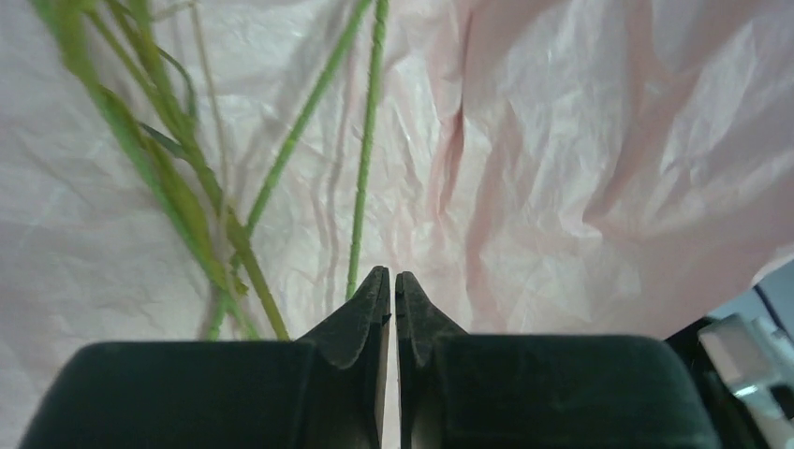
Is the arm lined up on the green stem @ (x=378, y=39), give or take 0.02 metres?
No.
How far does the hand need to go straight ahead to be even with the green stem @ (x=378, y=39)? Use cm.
12.2 centimetres.
